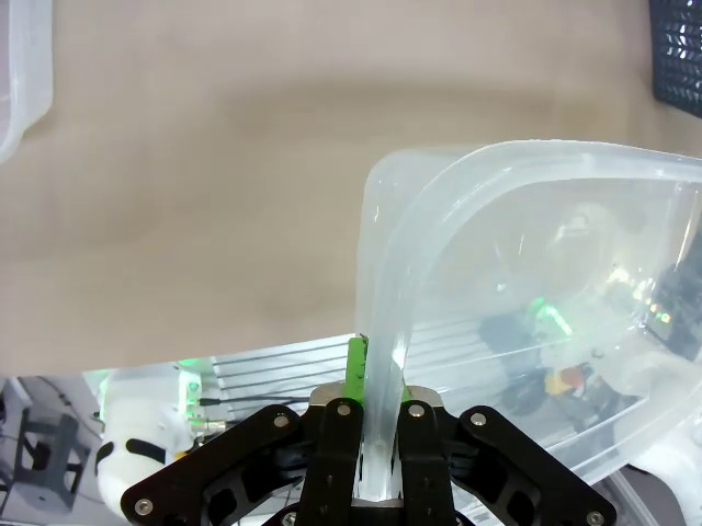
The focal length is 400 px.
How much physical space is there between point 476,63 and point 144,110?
31.0 cm

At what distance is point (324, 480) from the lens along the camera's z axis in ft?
0.272

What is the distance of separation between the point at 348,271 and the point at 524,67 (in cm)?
29.0

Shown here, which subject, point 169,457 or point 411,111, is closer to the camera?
point 411,111

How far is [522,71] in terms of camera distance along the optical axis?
352 millimetres

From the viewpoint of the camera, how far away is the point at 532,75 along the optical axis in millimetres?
355

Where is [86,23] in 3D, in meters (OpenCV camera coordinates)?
(-0.223, -0.207, 0.235)

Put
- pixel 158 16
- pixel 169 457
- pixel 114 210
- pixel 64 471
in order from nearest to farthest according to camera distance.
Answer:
pixel 158 16 → pixel 114 210 → pixel 169 457 → pixel 64 471

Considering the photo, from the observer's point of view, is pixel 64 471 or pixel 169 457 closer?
pixel 169 457

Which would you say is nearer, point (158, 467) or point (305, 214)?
point (305, 214)

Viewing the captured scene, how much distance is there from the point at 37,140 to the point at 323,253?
30.9cm

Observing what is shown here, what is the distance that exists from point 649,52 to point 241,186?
0.544 meters

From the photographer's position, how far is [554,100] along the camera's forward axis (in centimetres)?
37.6

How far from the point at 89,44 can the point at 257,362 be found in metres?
0.529

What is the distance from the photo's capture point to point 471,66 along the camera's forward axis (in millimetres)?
339

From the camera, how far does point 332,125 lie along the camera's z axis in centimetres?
34.1

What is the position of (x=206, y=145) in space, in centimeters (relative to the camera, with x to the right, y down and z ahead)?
(-12.6, -10.8, 32.1)

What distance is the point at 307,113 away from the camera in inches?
12.98

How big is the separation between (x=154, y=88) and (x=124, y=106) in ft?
0.102

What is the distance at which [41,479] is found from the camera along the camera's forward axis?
1.232 meters

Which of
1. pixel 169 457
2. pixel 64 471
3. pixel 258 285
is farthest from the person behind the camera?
pixel 64 471

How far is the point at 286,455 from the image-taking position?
0.329ft

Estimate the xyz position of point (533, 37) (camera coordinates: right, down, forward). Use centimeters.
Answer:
(19.0, -24.0, 33.4)
